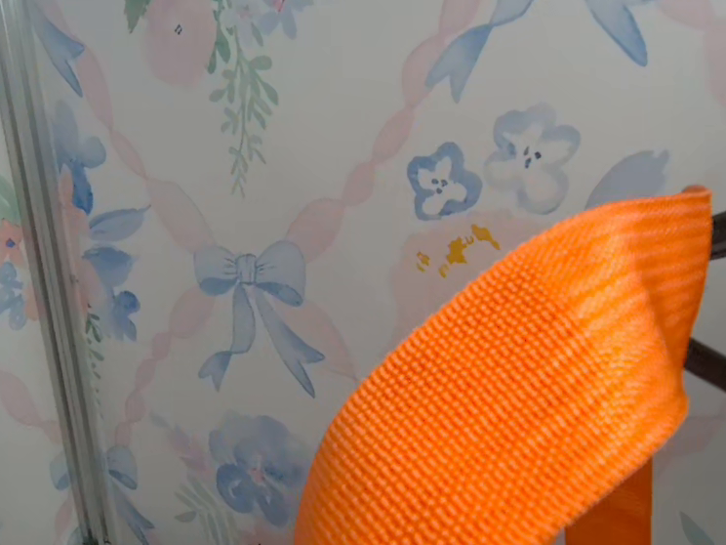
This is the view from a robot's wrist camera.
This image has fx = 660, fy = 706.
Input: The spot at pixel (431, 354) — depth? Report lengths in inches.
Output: Around 3.5 in
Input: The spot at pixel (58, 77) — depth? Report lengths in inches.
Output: Around 29.0 in
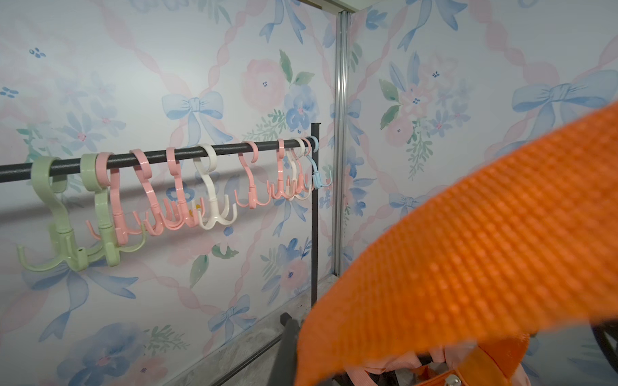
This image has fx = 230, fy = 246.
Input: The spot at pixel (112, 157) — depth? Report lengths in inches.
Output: Around 10.6 in
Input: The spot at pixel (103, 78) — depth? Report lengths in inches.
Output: Around 16.6 in
